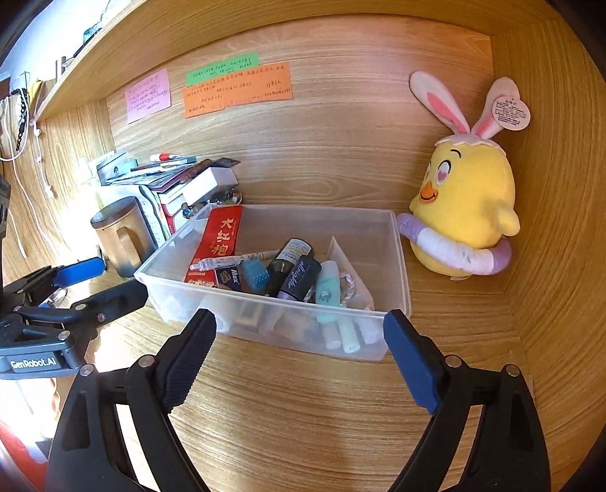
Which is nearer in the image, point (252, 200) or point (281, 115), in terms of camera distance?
point (281, 115)

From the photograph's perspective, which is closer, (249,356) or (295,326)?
(295,326)

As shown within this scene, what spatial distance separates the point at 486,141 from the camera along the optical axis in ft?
0.598

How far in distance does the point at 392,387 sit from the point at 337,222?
0.200m

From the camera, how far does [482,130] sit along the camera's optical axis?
195mm

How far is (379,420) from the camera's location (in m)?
0.143

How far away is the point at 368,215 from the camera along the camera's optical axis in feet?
0.913

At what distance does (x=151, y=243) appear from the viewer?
34.2cm

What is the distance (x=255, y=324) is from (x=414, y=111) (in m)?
0.344

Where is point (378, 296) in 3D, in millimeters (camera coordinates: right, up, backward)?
(87, -57, -257)

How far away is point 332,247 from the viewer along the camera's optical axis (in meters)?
0.296

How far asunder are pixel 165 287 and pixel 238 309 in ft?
0.259

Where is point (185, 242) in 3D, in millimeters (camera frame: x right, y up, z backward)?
(-150, 4, -273)

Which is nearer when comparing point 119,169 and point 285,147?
point 285,147

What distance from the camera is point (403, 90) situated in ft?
0.856

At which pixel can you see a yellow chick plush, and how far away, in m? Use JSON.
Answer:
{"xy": [466, 211], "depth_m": 0.194}

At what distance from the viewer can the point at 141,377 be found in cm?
5.6

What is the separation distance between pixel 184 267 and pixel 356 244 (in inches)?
8.81
